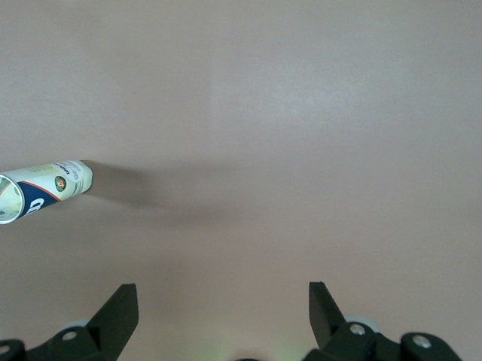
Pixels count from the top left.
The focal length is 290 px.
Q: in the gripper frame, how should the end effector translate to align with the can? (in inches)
Left by 12.2 in, then up by 0.6 in.
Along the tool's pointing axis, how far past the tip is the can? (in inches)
11.0 in.
